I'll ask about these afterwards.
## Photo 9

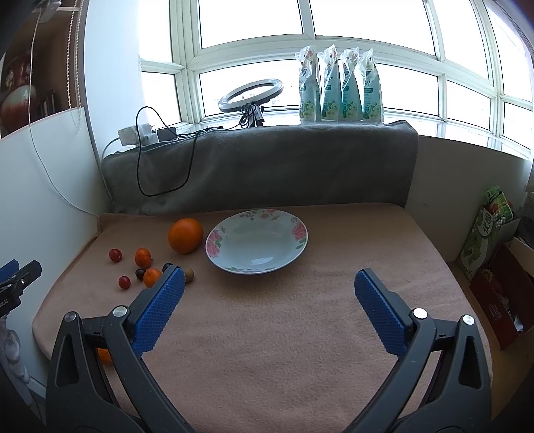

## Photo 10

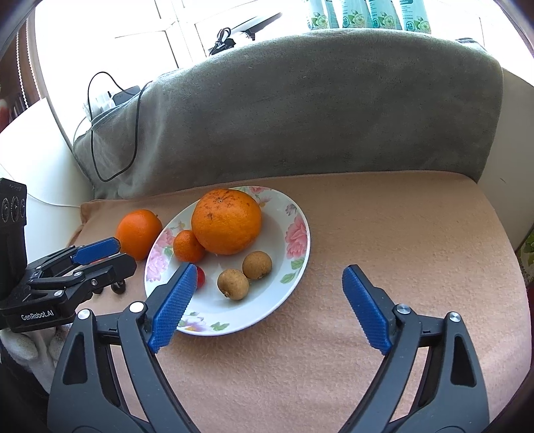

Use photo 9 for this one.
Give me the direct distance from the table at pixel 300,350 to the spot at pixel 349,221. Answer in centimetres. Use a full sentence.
Taking depth into account, the table at pixel 300,350 and the spot at pixel 349,221 are 28.0 centimetres apart.
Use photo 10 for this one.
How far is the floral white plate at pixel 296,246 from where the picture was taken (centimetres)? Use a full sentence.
The floral white plate at pixel 296,246 lies at roughly 17.6 centimetres from the camera.
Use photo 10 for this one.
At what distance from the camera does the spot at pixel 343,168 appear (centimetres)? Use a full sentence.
The z-distance from the camera to the spot at pixel 343,168 is 24.6 centimetres.
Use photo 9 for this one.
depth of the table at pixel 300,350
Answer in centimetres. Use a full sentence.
The camera's distance to the table at pixel 300,350 comes out to 19.7 centimetres.
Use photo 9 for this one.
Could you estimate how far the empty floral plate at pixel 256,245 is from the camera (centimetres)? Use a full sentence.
From where the picture was taken, the empty floral plate at pixel 256,245 is about 37.6 centimetres away.
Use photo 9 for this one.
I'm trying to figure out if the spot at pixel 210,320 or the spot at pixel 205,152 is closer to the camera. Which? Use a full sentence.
Looking at the spot at pixel 210,320 and the spot at pixel 205,152, the camera sits closer to the spot at pixel 210,320.
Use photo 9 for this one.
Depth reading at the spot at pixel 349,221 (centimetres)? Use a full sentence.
The estimated depth of the spot at pixel 349,221 from the camera is 40.1 centimetres.
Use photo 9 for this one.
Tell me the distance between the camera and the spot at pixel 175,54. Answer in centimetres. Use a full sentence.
Seen from the camera, the spot at pixel 175,54 lies at a depth of 84.1 centimetres.
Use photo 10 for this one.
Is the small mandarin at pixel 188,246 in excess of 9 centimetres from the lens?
yes
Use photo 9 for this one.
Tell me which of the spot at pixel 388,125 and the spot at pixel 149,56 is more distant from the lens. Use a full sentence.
Of the spot at pixel 388,125 and the spot at pixel 149,56, the one sitting further away is the spot at pixel 149,56.
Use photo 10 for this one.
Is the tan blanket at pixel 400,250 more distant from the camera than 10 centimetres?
yes
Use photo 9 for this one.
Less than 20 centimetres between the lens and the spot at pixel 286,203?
no
